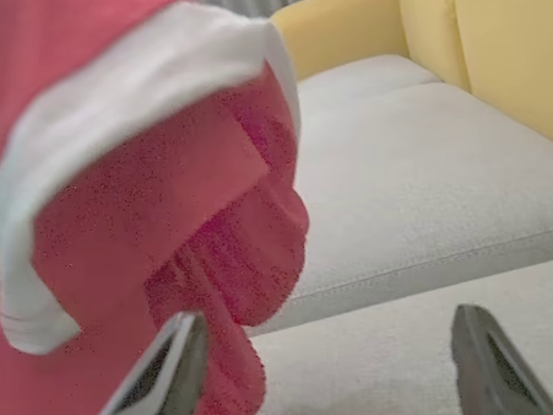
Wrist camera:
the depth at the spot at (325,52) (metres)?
2.85

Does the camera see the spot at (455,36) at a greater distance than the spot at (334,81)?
No.

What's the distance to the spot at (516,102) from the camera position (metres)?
1.10

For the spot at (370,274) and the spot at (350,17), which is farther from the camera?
spot at (350,17)

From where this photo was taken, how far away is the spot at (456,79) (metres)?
1.65

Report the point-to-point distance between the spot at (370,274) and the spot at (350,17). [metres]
2.36

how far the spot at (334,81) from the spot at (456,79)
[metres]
0.66

